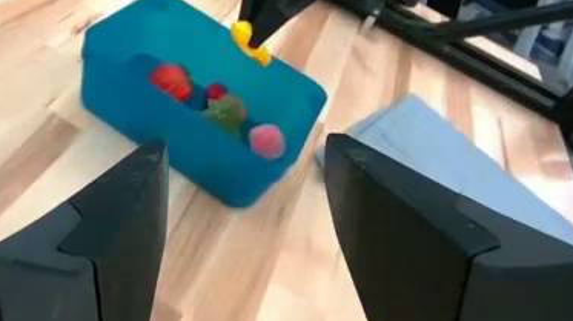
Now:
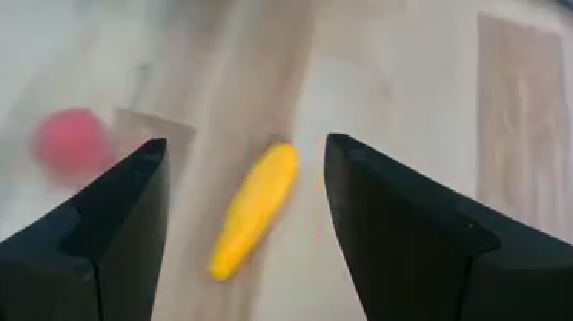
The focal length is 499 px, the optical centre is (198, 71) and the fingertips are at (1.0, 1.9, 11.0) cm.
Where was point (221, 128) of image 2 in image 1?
[200, 318]
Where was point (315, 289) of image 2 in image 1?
out of view
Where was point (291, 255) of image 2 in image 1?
out of view
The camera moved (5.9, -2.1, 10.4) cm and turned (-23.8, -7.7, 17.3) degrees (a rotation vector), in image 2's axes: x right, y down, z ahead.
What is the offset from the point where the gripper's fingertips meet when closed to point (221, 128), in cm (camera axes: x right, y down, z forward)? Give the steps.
Same point in image 1: (200, 318)
Lens distortion: small
With the camera's turn undone = (200, 318) rotated by (23.8, 7.7, -17.3) degrees = (302, 77)
Shift in x = 302 − 221 = 81 px
Pixels from centre = 302 − 198 = 104 px
Depth = (focal length × move right − pixels from centre × move ahead) / shift = (499 × 5.9 − 104 × 10.4) / 81 = (2944.1 − 1081.6) / 81 = 1862.5 / 81 = 23.0 cm
Right of the camera = (x − centre x) × depth / focal length = (221 − 198) × 23.0 / 499 = 1.1 cm
Down from the camera = (y − centre y) × depth / focal length = (128 − 71) × 23.0 / 499 = 2.6 cm
From the fingertips = (right, down, depth) − fingertips = (1.1, 2.6, 23.0) − (1.0, 1.9, 11.0) = (0.1, 0.7, 12.0) cm
If I closed now, would that point be between the fingertips? no
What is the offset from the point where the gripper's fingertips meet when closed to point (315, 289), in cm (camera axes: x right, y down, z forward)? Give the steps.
Same point in image 1: out of view, so can't triangulate
Depth ≈ 20.4 cm
Right of the camera = (x − centre x) × depth / focal length = (315 − 198) × 20.4 / 499 = 4.8 cm
Down from the camera = (y − centre y) × depth / focal length = (289 − 71) × 20.4 / 499 = 8.9 cm
From the fingertips = (right, down, depth) − fingertips = (4.8, 8.9, 20.4) − (1.0, 1.9, 11.0) = (3.8, 7.0, 9.4) cm
If I closed now, would that point be between the fingertips? no
